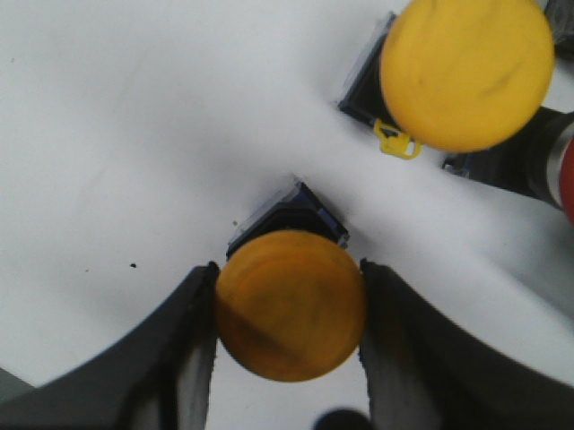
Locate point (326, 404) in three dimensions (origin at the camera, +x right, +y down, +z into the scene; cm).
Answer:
(1.7, 9.3, 19.7)

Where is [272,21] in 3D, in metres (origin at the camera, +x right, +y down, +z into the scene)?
(-0.006, -0.065, 0.166)

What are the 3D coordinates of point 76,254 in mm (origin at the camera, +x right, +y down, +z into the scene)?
(-86, 24, 180)

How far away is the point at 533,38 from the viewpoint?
97mm

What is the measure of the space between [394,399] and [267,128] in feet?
0.36

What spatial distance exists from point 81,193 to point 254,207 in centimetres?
6.8

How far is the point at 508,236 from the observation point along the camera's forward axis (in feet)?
0.61

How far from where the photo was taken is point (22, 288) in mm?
182

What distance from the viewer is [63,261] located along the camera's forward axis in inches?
7.09

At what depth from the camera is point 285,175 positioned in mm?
177

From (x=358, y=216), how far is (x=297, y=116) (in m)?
0.05

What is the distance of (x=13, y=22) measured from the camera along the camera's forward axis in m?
0.16

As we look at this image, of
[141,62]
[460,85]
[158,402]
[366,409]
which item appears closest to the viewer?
[158,402]

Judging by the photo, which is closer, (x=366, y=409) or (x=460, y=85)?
(x=460, y=85)

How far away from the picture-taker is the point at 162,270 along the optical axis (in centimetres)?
18.2

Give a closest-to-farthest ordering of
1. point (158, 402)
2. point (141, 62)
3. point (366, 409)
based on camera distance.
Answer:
point (158, 402) < point (141, 62) < point (366, 409)

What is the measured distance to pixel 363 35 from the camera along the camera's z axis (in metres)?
0.17

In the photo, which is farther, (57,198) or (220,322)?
(57,198)

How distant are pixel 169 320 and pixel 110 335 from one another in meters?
0.11

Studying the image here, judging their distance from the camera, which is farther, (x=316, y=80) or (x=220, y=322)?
(x=316, y=80)

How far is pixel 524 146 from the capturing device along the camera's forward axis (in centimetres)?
13.2

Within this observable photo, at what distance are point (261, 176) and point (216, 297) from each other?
73 millimetres
